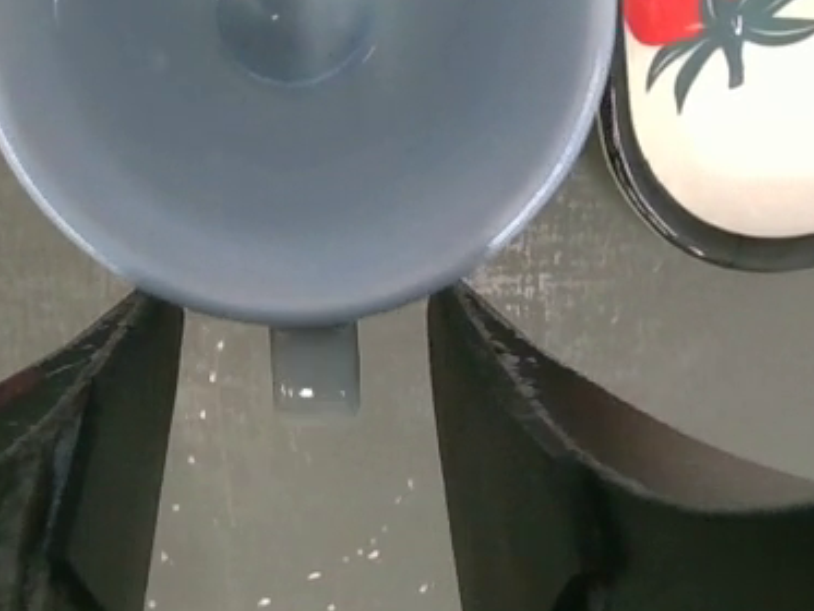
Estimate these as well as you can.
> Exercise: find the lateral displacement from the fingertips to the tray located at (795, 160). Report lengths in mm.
121 millimeters right
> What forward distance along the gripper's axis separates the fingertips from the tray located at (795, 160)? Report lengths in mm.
59 millimeters
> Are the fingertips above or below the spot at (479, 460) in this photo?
above
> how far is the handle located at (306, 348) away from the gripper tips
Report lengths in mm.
19 millimeters
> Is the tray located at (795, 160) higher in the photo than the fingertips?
yes
